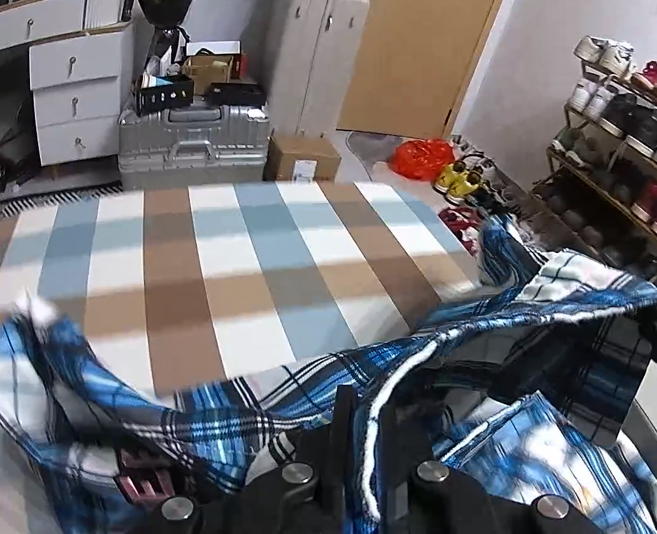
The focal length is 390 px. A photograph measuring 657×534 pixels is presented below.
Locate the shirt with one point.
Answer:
[494,332]

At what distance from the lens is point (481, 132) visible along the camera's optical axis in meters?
2.008

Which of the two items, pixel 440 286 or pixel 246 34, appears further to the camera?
pixel 246 34

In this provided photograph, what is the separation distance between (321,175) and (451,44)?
1112mm

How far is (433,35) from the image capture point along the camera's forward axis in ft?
5.404

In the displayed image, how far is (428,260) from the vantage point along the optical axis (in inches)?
21.69

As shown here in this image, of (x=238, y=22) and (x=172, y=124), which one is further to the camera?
(x=238, y=22)

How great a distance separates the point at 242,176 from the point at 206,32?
0.783 meters

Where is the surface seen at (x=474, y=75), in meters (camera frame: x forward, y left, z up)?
(1.881, -0.792, 1.108)

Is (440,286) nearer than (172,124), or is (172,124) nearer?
(440,286)

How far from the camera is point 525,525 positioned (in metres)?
0.059

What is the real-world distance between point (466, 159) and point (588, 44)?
90.9 centimetres

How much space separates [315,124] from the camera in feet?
4.454

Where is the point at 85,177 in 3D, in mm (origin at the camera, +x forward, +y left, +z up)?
(1248, 942, 365)

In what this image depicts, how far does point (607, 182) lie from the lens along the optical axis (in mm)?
1119

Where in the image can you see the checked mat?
[213,257]

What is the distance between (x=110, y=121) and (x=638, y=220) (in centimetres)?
181.7

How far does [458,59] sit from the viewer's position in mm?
1774

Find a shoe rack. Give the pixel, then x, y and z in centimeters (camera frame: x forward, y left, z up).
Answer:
(636, 157), at (101.4, -108.2, 42.9)

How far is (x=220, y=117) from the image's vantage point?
3.382 ft
